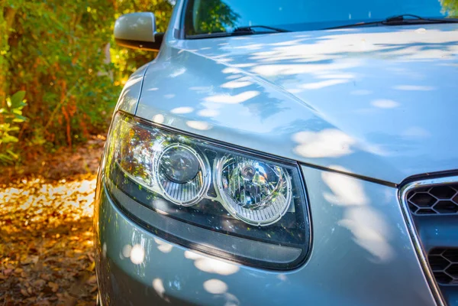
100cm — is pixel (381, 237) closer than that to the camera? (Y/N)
N
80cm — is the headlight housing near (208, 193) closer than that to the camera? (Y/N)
N
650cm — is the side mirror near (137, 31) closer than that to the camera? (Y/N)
Y
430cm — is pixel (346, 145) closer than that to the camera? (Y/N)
Y
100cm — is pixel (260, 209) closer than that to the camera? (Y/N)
N
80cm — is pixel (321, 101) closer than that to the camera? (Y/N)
N
